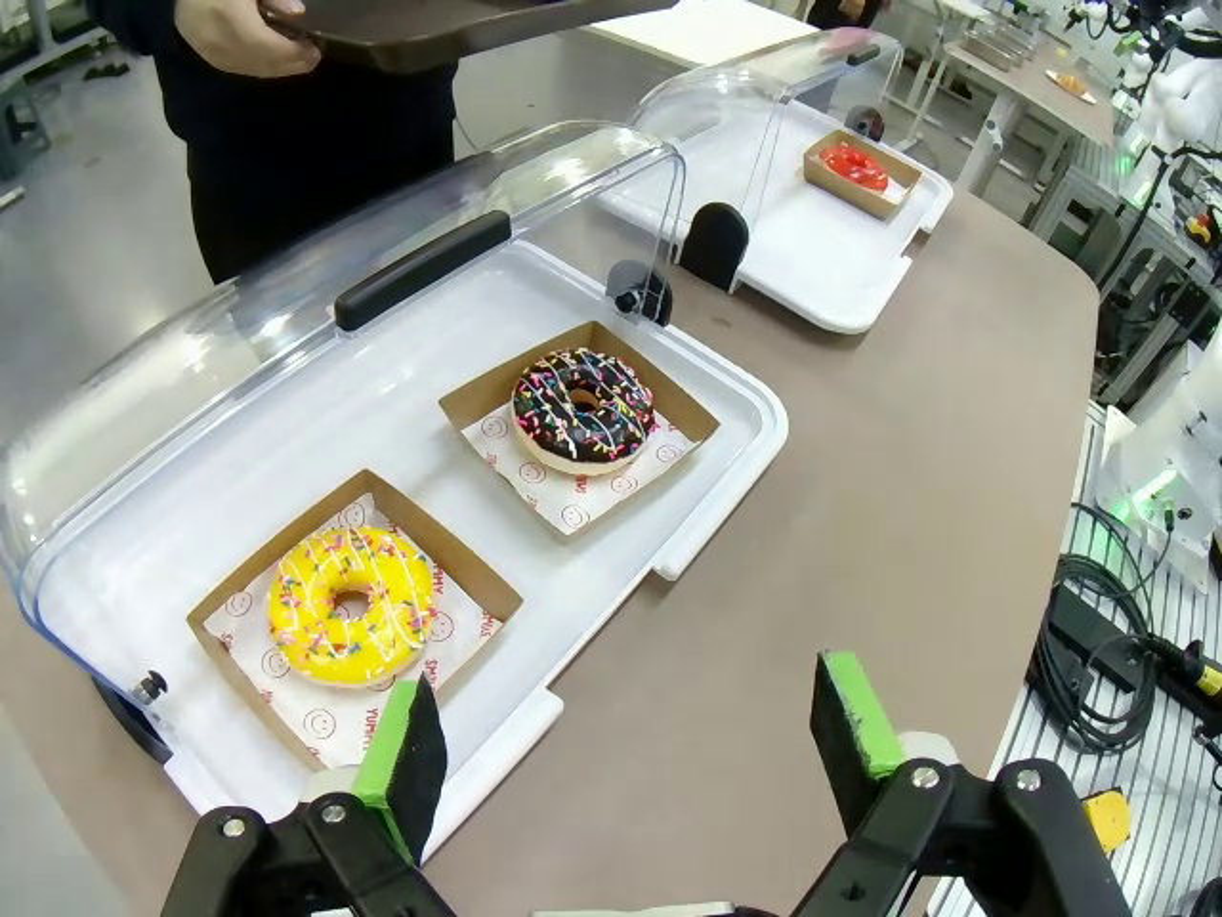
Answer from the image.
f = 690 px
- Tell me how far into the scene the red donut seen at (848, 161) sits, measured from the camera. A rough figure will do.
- 749 mm
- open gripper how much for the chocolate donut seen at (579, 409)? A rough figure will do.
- 91 mm
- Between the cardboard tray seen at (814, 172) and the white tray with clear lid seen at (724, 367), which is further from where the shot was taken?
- the cardboard tray
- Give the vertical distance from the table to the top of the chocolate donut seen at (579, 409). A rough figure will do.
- 48 mm
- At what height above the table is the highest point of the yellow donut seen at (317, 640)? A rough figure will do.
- 45 mm
